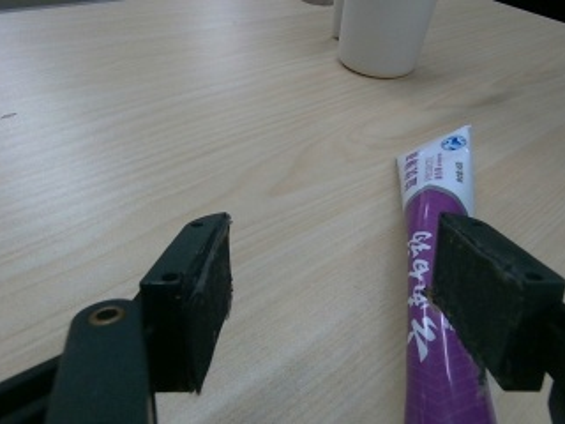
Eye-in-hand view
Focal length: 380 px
Between the point at <216, 271> and the point at <143, 149>, the one more in the foreground is the point at <216, 271>.
Seen from the camera, of the point at <2, 343> and the point at <83, 212> the further one is the point at <83, 212>.
The point at <558, 253> lies at roughly 186 mm from the camera.
The image puts the point at <371, 239> at a depth of 186 mm.
